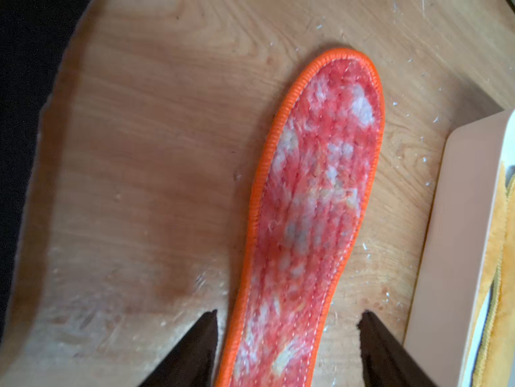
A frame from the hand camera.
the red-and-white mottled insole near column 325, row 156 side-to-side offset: right: 0.023 m
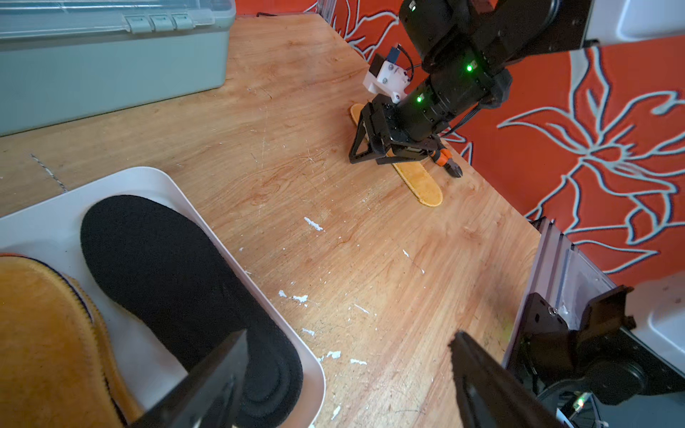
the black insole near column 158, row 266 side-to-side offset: left: 0.161 m
